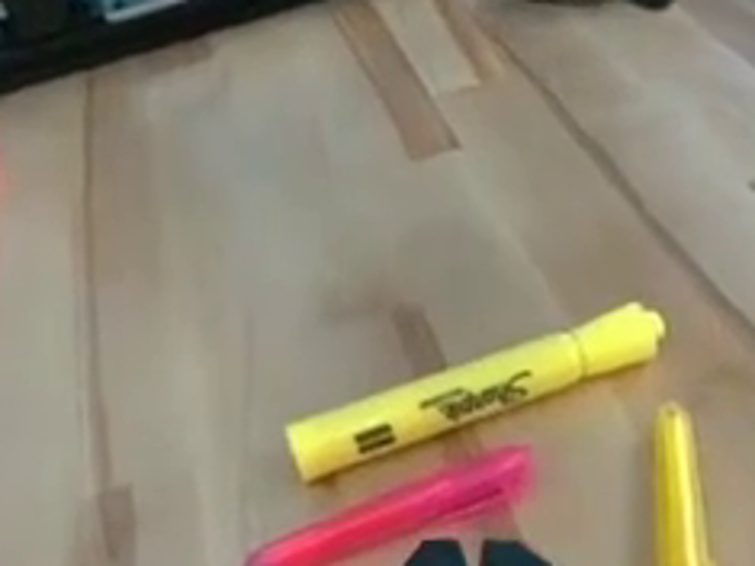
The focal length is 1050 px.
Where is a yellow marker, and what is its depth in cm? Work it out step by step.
Location: (454, 397)
Opposite edges: (292, 455), (661, 322)
Span in pixels = sqrt((661 - 292)**2 + (455 - 322)**2) = 392 px
True span ~ 12.0 cm
Depth = focal length * true span / span in pixels = 1050 * 12.0 / 392 = 32.1 cm
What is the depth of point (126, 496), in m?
0.332
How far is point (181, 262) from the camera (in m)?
0.426
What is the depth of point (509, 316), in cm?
35.9
